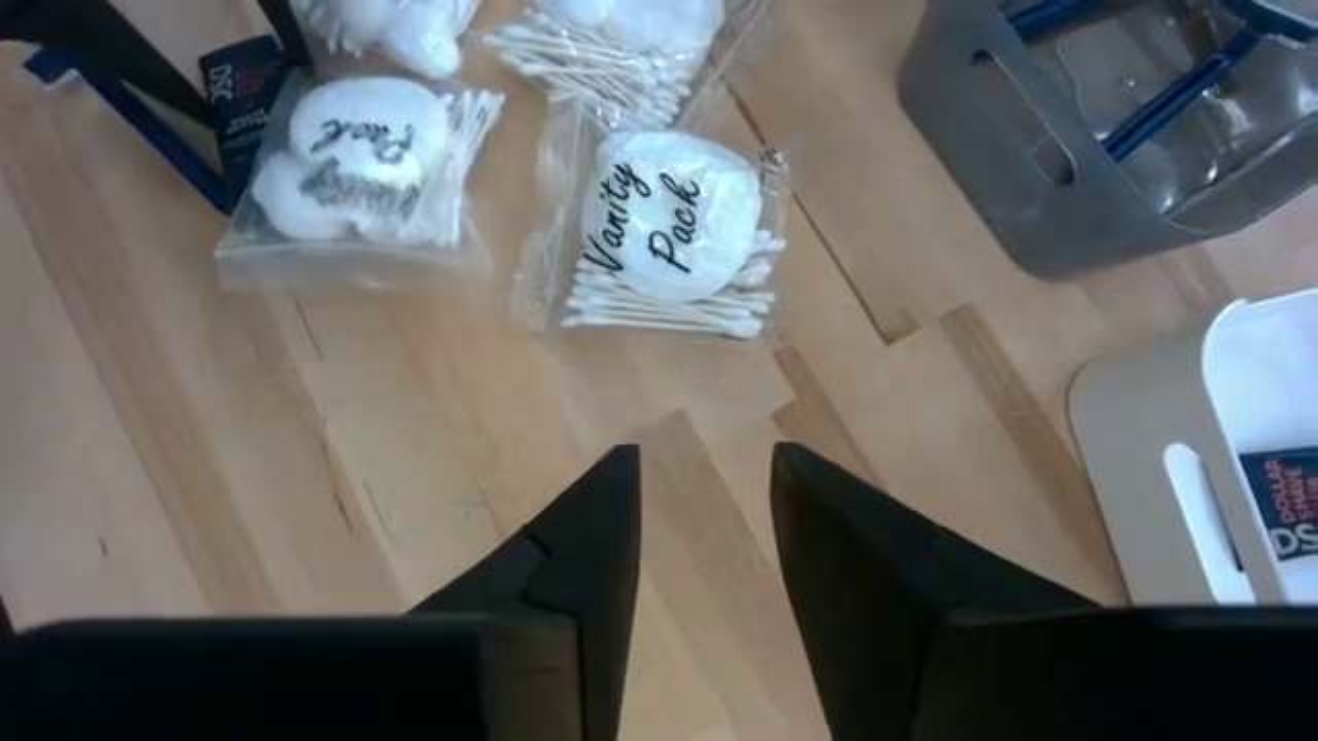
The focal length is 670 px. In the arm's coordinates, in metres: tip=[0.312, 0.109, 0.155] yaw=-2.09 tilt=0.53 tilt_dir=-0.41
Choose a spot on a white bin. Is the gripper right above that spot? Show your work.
White bin: pixel (1197, 400)
Spot straight below the gripper: (707, 481)
Offset right in the image ≈ 0.147 m
Offset up in the image ≈ 0.024 m
Image right, in the arm's axes = (cos(yaw), sin(yaw)) = (cos(-2.09), sin(-2.09)) = (-0.496, -0.868)
Image up, in the arm's axes = (-sin(yaw), cos(yaw)) = (0.868, -0.496)
Move = offset right × image right + offset up × image up = 0.147 × (-0.496, -0.868) + 0.024 × (0.868, -0.496) = (-0.052, -0.139) m
Goal = tip + move = (0.312, 0.109) + (-0.052, -0.139) = (0.260, -0.030) m
Distance to move = √((-0.052)² + (-0.139)²) = 0.148 m
Lined up (within 0.02 m)? 0.148 ≥ 0.02, so no
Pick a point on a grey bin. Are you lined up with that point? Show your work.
Grey bin: pixel (1014, 106)
Spot straight below the gripper: (707, 481)
Offset right in the image ≈ 0.106 m
Offset up in the image ≈ 0.129 m
Image right, in the arm's axes = (cos(yaw), sin(yaw)) = (cos(-2.09), sin(-2.09)) = (-0.496, -0.868)
Image up, in the arm's axes = (-sin(yaw), cos(yaw)) = (0.868, -0.496)
Move = offset right × image right + offset up × image up = 0.106 × (-0.496, -0.868) + 0.129 × (0.868, -0.496) = (0.059, -0.156) m
Goal = tip + move = (0.312, 0.109) + (0.059, -0.156) = (0.371, -0.047) m
Distance to move = √(0.059² + (-0.156)²) = 0.167 m
Lined up (within 0.02 m)? 0.167 ≥ 0.02, so no
